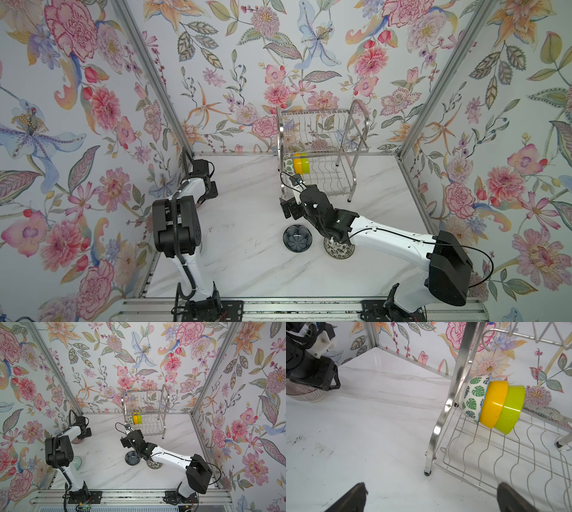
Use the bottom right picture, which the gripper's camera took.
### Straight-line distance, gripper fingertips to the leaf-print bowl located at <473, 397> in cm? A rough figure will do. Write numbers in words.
Twenty-three centimetres

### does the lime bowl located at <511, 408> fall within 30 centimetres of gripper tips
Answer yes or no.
Yes

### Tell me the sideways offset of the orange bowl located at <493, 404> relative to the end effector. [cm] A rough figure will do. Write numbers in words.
Thirteen centimetres to the right

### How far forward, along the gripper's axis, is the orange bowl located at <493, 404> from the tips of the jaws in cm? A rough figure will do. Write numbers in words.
Nineteen centimetres

